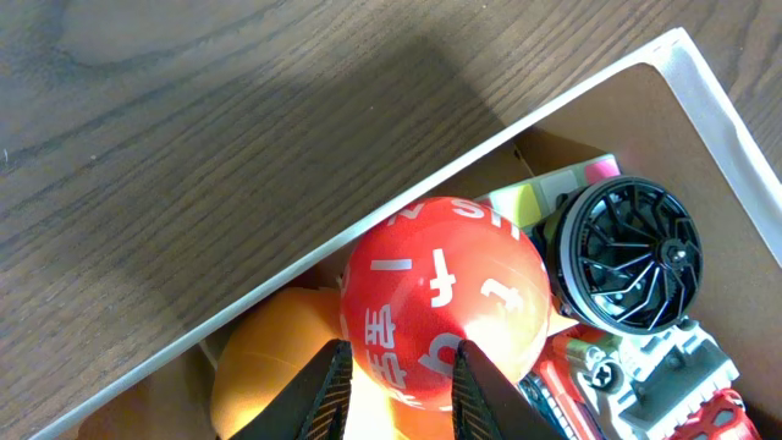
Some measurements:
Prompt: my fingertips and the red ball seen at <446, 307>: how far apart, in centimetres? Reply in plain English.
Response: 1.9 cm away.

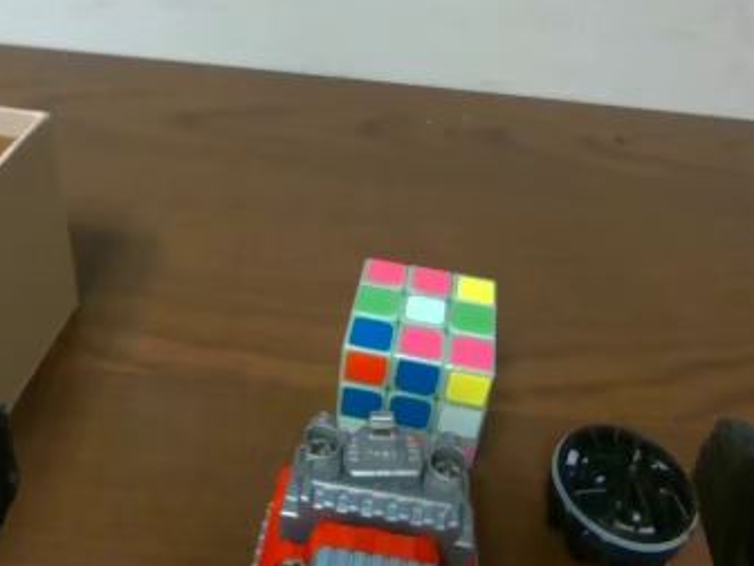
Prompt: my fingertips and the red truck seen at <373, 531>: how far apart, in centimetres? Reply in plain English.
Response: 11.1 cm away.

